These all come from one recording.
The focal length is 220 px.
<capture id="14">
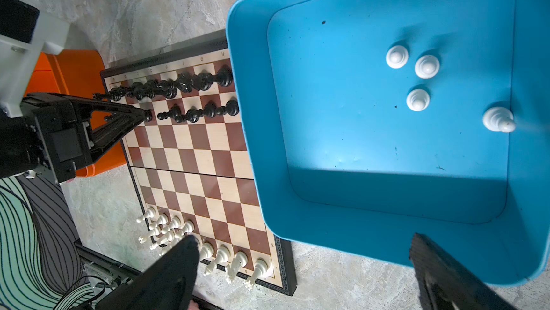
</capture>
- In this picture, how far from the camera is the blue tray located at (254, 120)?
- approximately 18.5 cm
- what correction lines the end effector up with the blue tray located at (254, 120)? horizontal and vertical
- left 4.0 cm; up 0.6 cm
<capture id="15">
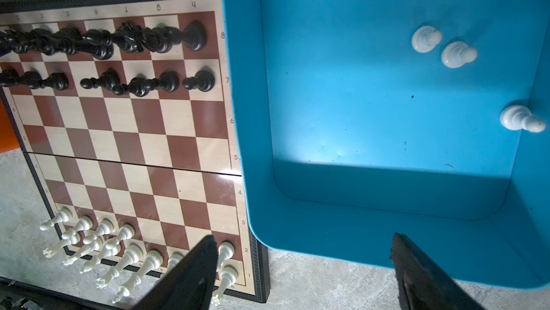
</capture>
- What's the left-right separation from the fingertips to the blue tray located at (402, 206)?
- right 8.5 cm
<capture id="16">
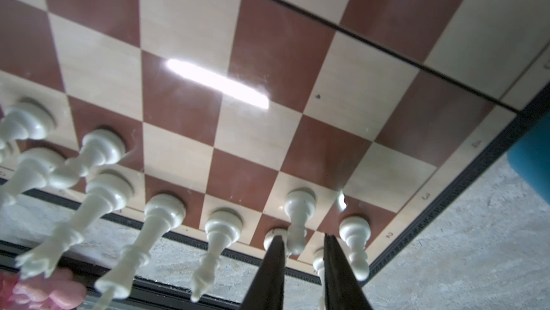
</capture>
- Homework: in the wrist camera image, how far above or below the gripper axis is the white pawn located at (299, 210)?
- up 0.8 cm
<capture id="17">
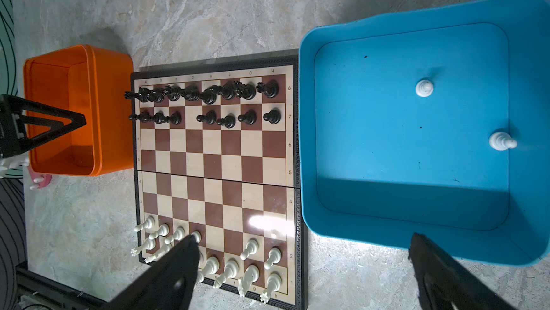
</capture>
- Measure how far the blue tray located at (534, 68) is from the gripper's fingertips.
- approximately 20.8 cm
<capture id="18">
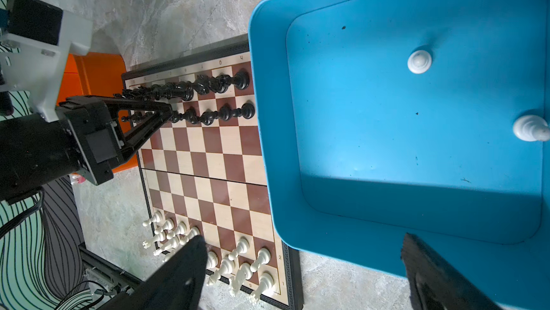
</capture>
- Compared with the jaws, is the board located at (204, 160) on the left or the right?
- left
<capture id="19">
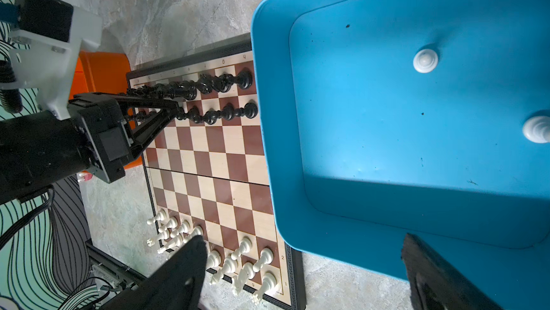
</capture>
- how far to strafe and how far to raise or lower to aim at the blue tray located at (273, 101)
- left 2.3 cm; up 2.1 cm
